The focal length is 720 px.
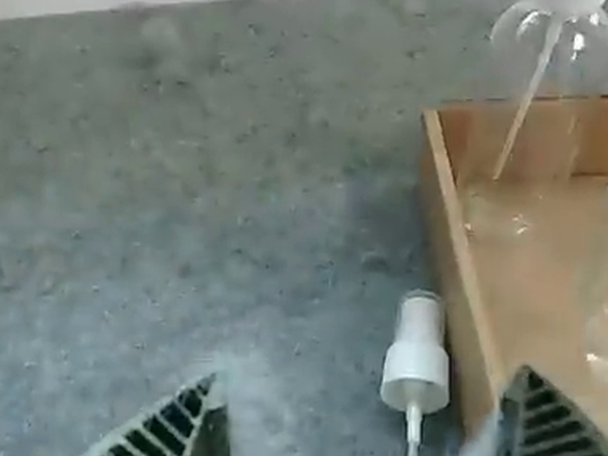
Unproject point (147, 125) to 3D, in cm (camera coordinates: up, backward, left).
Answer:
(5.1, -35.7, 7.7)

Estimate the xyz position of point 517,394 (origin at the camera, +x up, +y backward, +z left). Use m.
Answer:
(-0.027, -0.116, -0.034)

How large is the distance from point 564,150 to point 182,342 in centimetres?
16.0

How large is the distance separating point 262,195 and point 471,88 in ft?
0.41

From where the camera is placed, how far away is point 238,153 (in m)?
0.34

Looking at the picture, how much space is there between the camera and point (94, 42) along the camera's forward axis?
1.324 ft

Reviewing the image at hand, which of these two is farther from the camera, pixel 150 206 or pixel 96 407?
pixel 150 206

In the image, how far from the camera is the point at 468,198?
0.31 metres

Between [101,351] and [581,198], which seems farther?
[581,198]

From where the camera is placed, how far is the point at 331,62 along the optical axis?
39.0cm

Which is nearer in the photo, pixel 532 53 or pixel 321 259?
pixel 532 53

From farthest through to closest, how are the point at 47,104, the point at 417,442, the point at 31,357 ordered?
the point at 47,104 > the point at 31,357 > the point at 417,442

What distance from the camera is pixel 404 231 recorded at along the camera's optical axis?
1.014 feet

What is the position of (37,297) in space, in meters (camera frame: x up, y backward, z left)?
(-0.028, -0.284, 0.108)

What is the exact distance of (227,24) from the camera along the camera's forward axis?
415mm

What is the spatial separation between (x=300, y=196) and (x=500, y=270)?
90 millimetres

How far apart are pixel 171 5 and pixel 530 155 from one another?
0.24 m

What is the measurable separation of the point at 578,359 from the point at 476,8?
0.753 ft

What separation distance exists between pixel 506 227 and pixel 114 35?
240 millimetres

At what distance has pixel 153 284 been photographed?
289mm

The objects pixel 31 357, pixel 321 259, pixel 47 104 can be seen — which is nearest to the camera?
pixel 31 357

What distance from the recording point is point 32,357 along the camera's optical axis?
10.42 inches

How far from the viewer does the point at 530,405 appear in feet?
0.37
